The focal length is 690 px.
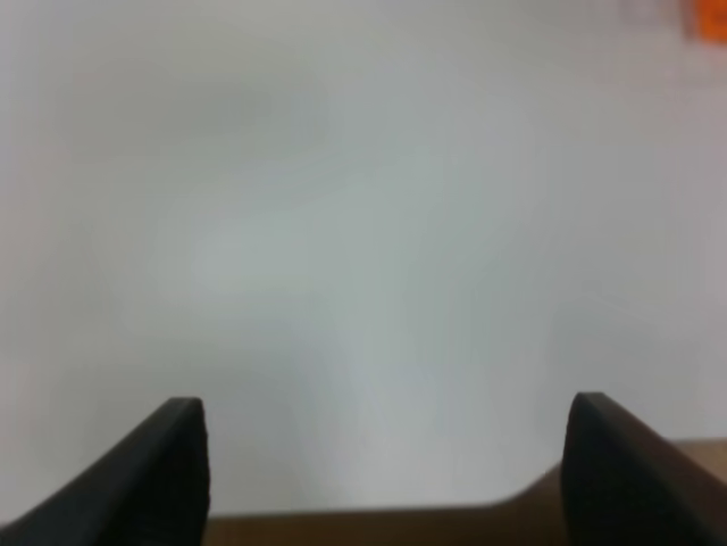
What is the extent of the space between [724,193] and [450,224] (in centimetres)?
10.8

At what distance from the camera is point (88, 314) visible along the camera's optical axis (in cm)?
25.2

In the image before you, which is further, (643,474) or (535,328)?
(535,328)

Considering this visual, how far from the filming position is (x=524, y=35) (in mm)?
280

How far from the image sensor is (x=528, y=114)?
274mm

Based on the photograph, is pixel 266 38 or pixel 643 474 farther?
pixel 266 38

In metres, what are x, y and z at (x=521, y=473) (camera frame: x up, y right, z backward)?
(-0.073, 0.057, -0.247)

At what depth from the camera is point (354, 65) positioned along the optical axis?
0.27 meters

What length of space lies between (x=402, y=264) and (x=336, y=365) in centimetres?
4.5

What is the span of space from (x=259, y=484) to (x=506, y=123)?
16.4 centimetres

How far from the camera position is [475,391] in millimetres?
252

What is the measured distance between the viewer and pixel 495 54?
10.95 inches

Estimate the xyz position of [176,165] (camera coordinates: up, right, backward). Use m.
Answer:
(0.039, -0.070, -0.264)

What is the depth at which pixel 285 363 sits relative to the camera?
25.1cm

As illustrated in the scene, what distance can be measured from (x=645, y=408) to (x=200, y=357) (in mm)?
163

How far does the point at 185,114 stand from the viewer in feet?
0.88

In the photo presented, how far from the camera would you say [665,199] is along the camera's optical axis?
27.0 centimetres

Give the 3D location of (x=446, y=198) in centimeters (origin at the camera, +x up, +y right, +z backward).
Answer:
(2.7, 3.3, -26.6)

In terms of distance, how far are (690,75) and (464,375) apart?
15.3cm

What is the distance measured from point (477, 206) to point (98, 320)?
0.482 ft
